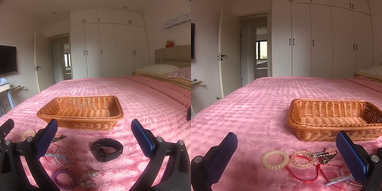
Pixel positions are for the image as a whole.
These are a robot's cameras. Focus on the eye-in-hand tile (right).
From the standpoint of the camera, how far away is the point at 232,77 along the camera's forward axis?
8.381 ft

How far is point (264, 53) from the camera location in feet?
14.095

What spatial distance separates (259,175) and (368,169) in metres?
0.186

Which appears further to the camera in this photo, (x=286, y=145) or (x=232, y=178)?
(x=286, y=145)

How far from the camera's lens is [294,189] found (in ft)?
0.500

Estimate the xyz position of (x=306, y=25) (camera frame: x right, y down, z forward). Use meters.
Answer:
(0.365, -1.278, 1.958)

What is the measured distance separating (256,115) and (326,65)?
2.000 m

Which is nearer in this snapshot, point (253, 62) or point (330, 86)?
point (330, 86)

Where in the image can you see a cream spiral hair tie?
(275, 160)

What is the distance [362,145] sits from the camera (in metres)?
0.249

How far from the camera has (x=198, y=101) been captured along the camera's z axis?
1537 mm

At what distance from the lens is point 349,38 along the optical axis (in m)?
1.974

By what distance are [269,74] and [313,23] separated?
137.6 centimetres

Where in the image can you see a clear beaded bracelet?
[302,159]

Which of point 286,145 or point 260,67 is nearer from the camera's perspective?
point 286,145

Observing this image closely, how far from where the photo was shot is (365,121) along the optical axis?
0.355 m

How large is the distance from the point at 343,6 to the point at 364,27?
0.600 meters

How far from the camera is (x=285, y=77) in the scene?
4.732ft

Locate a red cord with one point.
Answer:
(303, 174)

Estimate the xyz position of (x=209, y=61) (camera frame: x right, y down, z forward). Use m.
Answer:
(-1.304, -0.580, 1.744)
